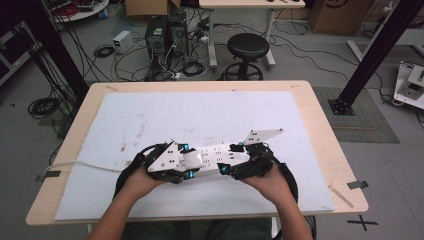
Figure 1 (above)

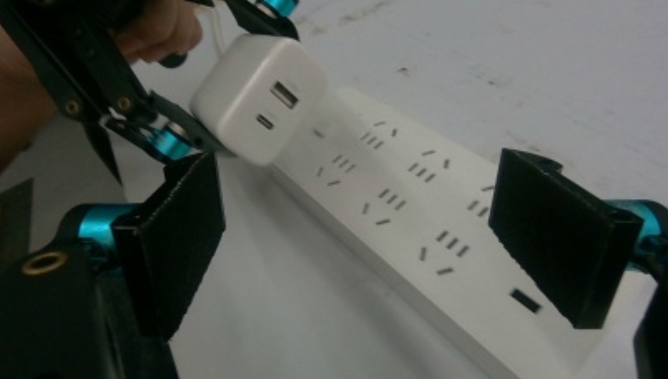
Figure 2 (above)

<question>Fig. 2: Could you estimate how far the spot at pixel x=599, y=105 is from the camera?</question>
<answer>Measured from the camera, the spot at pixel x=599, y=105 is 25.5 cm away.</answer>
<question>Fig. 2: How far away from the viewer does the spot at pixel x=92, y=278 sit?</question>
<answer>The camera is separated from the spot at pixel x=92, y=278 by 6.2 cm.</answer>
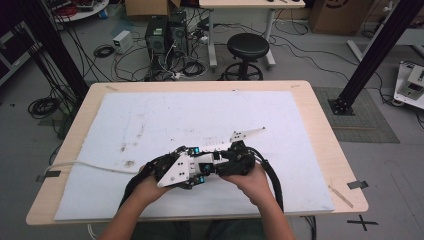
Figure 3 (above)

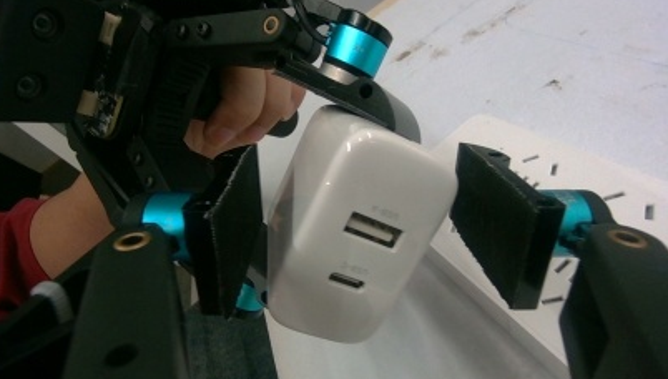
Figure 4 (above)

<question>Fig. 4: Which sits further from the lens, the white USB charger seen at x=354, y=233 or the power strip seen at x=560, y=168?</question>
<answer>Between the white USB charger seen at x=354, y=233 and the power strip seen at x=560, y=168, the one that lies farther from the camera is the power strip.</answer>
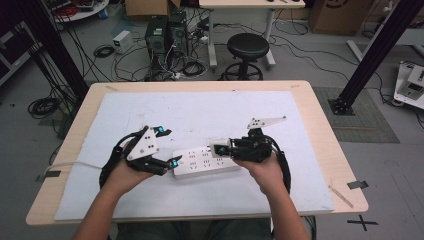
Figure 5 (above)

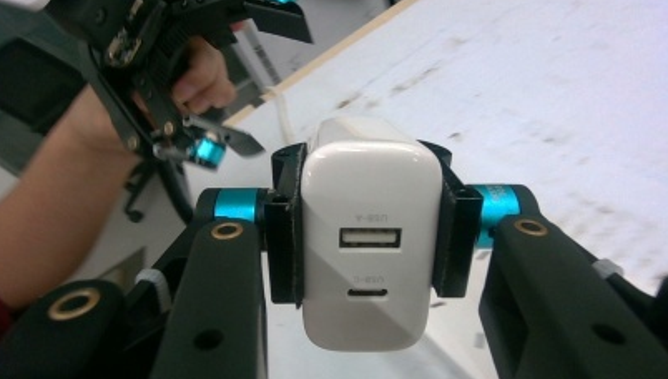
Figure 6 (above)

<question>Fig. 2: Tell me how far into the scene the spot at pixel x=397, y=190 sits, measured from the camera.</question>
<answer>Seen from the camera, the spot at pixel x=397, y=190 lies at a depth of 21.1 cm.</answer>
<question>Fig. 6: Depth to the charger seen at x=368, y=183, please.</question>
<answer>The z-distance from the camera to the charger seen at x=368, y=183 is 8.5 cm.</answer>
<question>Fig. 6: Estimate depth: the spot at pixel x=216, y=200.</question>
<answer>By my estimate, the spot at pixel x=216, y=200 is 9.2 cm from the camera.</answer>
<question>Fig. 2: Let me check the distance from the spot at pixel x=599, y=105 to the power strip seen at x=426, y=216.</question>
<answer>The segment joining the spot at pixel x=599, y=105 and the power strip seen at x=426, y=216 has a length of 16.6 cm.</answer>
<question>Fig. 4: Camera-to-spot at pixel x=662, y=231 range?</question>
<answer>By my estimate, the spot at pixel x=662, y=231 is 14.0 cm from the camera.</answer>
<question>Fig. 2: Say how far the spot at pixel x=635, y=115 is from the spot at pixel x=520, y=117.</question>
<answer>The estimated distance from the spot at pixel x=520, y=117 to the spot at pixel x=635, y=115 is 6.9 cm.</answer>
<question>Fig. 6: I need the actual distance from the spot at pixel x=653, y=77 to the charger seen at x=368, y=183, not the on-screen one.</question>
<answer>The 3D distance between the spot at pixel x=653, y=77 and the charger seen at x=368, y=183 comes to 31.8 cm.</answer>
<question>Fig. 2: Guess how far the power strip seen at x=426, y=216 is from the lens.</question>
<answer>The depth of the power strip seen at x=426, y=216 is 19.6 cm.</answer>
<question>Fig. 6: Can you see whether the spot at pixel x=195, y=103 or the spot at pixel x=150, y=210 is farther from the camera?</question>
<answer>For the spot at pixel x=195, y=103 versus the spot at pixel x=150, y=210, the deeper object is the spot at pixel x=150, y=210.</answer>
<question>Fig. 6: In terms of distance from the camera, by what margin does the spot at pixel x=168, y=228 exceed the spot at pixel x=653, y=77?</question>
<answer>From the viewpoint, the spot at pixel x=168, y=228 is farther than the spot at pixel x=653, y=77 by approximately 162.3 cm.</answer>
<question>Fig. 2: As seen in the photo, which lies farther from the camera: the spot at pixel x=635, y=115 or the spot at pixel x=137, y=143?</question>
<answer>As for the spot at pixel x=635, y=115 and the spot at pixel x=137, y=143, the farther away is the spot at pixel x=635, y=115.</answer>
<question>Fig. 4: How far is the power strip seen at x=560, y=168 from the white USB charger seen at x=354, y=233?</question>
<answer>The power strip seen at x=560, y=168 and the white USB charger seen at x=354, y=233 sit about 14.5 cm from each other.</answer>
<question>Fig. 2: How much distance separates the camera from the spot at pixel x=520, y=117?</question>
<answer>The spot at pixel x=520, y=117 appears at a camera distance of 26.3 cm.</answer>
